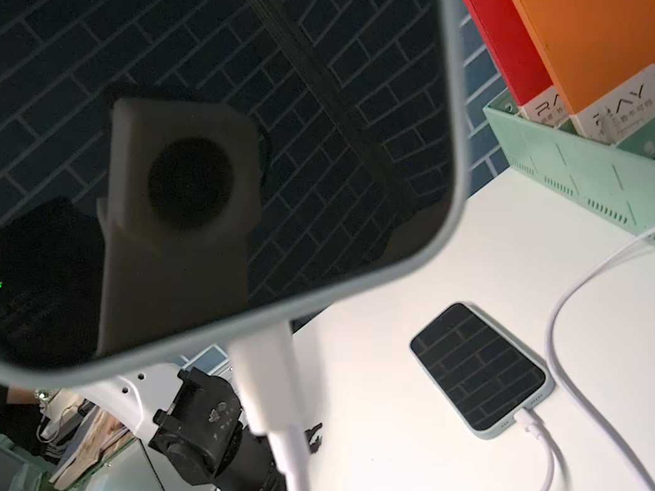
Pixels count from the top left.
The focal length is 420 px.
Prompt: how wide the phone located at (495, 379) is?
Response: 74 millimetres

